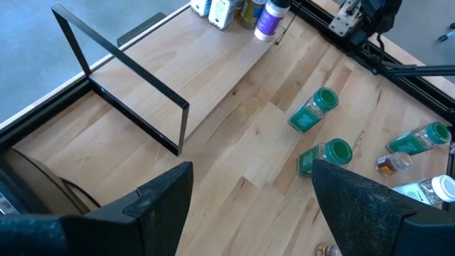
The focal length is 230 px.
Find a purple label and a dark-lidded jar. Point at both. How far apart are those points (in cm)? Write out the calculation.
Purple label: at (269, 21), depth ≈ 48.2 cm
Dark-lidded jar: at (321, 103), depth ≈ 41.2 cm
Difference in the image plane ≈ 19.8 cm
Depth difference = 48.2 - 41.2 = 7.0 cm
Distance = √(difference in the image plane² + depth difference²) = √(19.8² + 7.0²) = 21.0 cm
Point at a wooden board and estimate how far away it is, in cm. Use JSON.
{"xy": [254, 216], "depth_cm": 40.2}
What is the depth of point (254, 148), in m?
0.46
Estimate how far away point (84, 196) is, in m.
0.35
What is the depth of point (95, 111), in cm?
40.9
